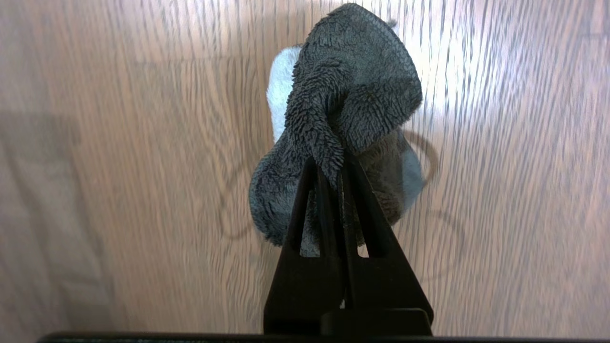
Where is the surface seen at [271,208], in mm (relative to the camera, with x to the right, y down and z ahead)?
(-14, 18, 136)

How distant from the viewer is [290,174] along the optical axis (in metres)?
0.131

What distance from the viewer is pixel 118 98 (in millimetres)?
319

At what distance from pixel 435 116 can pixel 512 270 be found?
178mm

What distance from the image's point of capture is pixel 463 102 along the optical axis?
0.259 metres

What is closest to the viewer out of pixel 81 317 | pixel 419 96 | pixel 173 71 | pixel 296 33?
pixel 419 96

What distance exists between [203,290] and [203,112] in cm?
22.6

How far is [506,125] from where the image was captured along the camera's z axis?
0.847 ft

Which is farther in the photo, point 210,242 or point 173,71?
point 210,242

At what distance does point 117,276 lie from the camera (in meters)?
0.405

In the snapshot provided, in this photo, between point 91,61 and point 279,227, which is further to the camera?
point 91,61

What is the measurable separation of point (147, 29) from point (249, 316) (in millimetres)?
342

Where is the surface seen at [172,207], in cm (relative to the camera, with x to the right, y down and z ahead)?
(-14.9, 4.7, 35.0)

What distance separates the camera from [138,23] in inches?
11.44

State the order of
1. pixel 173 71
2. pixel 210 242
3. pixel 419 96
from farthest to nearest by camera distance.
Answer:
pixel 210 242, pixel 173 71, pixel 419 96

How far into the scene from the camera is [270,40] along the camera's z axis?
0.273 m

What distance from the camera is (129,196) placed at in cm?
35.7

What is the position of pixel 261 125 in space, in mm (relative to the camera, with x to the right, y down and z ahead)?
(-40, -41, 299)

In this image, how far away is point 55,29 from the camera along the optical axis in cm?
30.9

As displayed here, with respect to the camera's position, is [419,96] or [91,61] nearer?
[419,96]

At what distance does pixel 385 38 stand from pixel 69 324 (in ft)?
1.947

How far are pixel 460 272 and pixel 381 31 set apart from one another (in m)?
0.278

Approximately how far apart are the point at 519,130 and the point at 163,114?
1.097 feet
